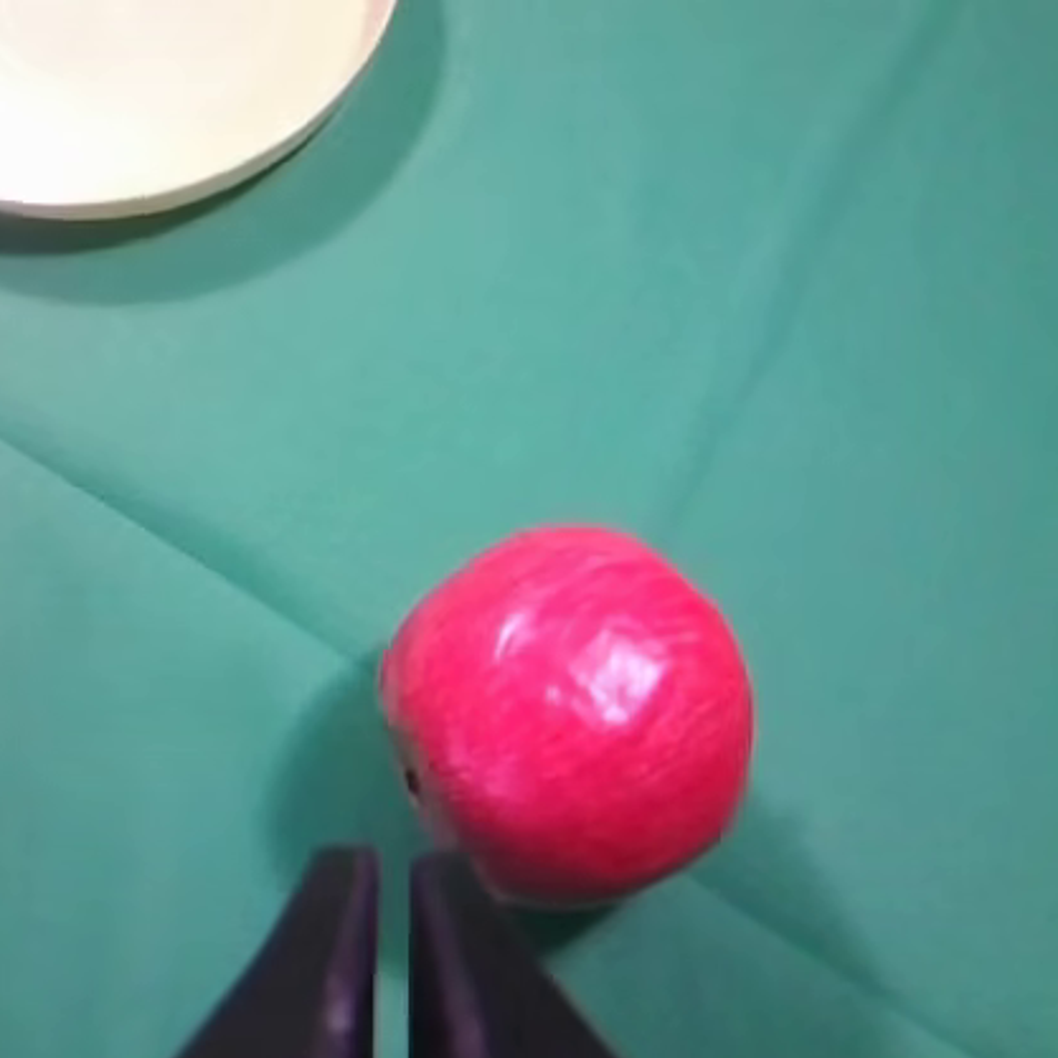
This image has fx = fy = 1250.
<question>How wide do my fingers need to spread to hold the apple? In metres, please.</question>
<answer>0.068 meters</answer>
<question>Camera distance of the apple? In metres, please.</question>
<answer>0.225 meters</answer>
